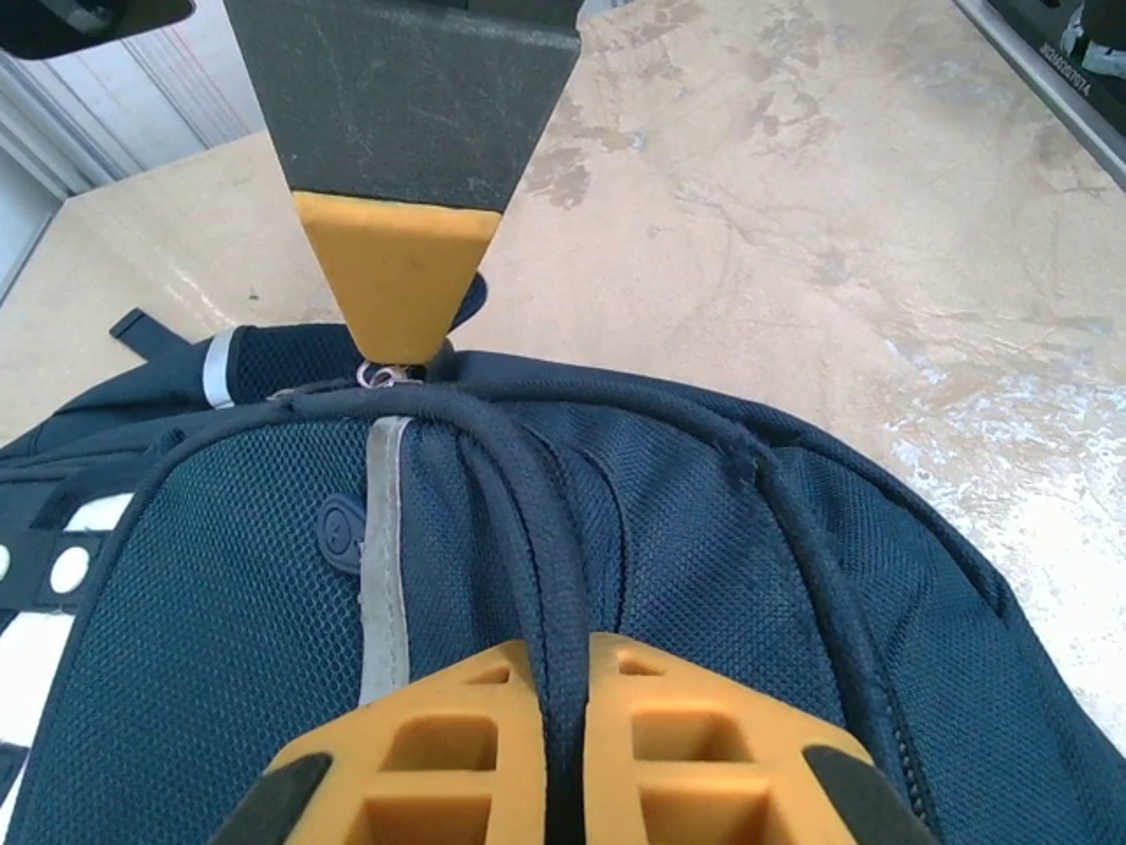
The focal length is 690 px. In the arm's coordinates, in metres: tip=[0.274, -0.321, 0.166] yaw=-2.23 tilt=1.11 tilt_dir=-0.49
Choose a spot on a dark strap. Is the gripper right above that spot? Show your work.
Dark strap: at (528, 529)
Spot straight below the gripper: (561, 668)
Error right in the picture ≈ 0.001 m
Error up in the picture ≈ 0.012 m
Picture right, in the arm's axes = (cos(yaw), sin(yaw)) = (cos(-2.23), sin(-2.23)) = (-0.612, -0.790)
Picture up, in the arm's axes = (-sin(yaw), cos(yaw)) = (0.790, -0.612)
Move = error right · picture right + error up · picture up = 0.001 · (-0.612, -0.790) + 0.012 · (0.790, -0.612) = (0.009, -0.008) m
New position = tip + move = (0.274, -0.321) + (0.009, -0.008) = (0.283, -0.329) m
Length of the move = √(0.009² + (-0.008)²) = 0.012 m
Lined up (within 0.02 m)? 0.012 < 0.02, so yes
